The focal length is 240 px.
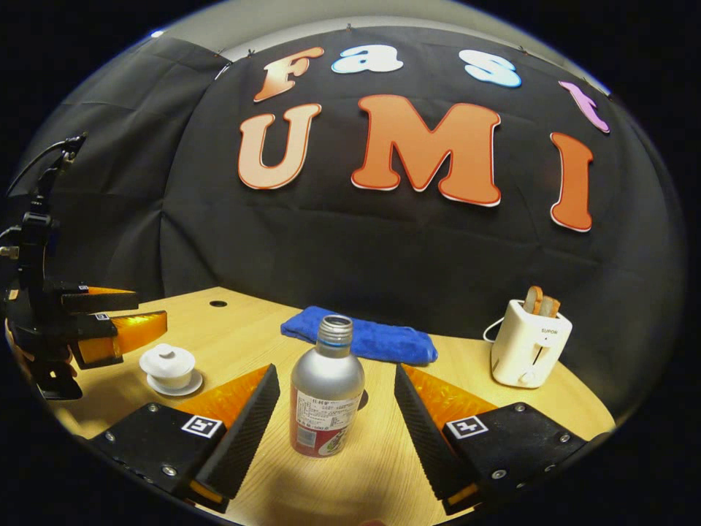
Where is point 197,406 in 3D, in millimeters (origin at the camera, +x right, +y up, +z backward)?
(-73, -79, -74)

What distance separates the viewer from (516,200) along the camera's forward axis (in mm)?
397

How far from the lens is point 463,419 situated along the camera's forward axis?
6.7 centimetres

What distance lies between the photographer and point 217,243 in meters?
0.668

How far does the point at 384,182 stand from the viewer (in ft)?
1.599

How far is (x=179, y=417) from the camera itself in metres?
0.055

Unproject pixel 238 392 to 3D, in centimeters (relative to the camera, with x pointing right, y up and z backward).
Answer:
(-5.9, -7.9, -9.7)

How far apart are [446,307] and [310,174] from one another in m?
0.491

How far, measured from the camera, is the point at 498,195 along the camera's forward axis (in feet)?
1.341

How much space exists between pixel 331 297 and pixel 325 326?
44.2 centimetres

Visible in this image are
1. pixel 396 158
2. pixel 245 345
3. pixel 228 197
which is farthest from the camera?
pixel 228 197

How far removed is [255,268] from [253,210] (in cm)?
19.1

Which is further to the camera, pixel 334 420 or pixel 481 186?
pixel 481 186

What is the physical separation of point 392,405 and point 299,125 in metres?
0.743

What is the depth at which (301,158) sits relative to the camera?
0.546m

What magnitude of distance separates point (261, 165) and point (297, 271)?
36.6cm

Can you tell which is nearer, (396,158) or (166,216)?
(396,158)

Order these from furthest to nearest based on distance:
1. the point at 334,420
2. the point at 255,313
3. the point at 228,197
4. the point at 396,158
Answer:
the point at 228,197 → the point at 255,313 → the point at 396,158 → the point at 334,420

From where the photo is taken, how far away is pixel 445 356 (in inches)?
16.95

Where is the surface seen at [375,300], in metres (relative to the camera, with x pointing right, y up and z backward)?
(0.061, -0.102, -0.552)

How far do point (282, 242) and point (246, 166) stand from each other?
298mm

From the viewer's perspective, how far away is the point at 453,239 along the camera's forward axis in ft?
1.530

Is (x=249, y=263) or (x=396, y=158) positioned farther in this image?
(x=249, y=263)
